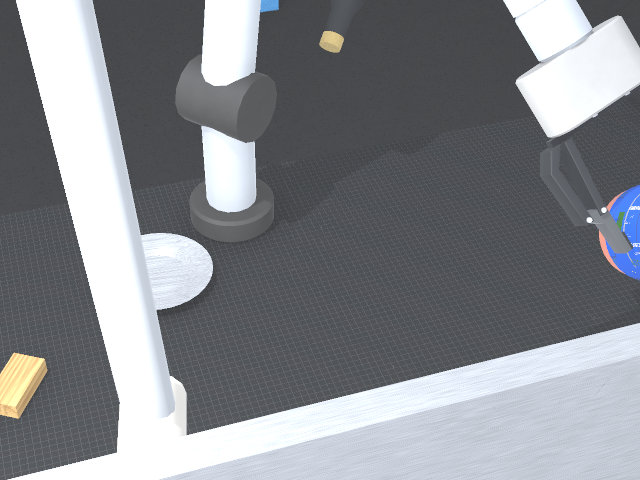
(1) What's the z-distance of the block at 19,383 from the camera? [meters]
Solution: 1.16 m
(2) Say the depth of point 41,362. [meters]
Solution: 1.18 m
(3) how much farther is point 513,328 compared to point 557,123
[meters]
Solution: 0.41 m
